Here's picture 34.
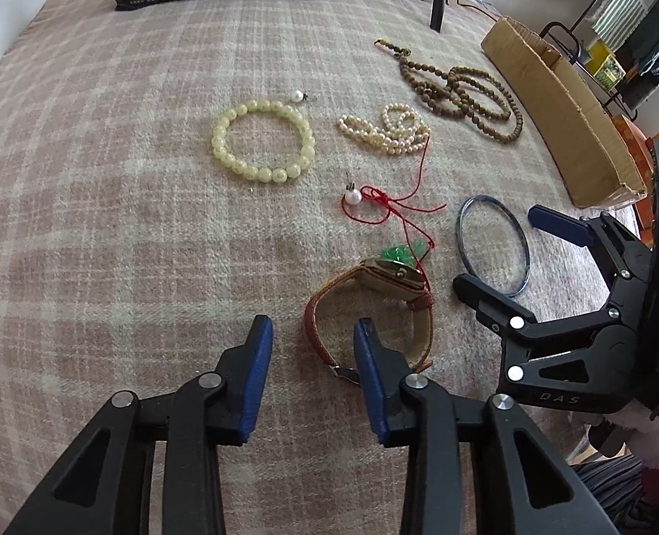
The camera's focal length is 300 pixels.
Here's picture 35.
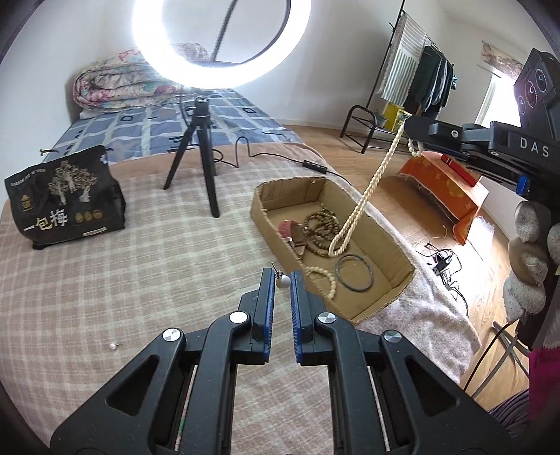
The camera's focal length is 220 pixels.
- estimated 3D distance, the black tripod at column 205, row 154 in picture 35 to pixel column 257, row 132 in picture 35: 447 millimetres
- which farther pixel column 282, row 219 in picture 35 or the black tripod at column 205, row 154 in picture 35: pixel column 282, row 219 in picture 35
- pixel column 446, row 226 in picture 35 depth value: 1233 millimetres
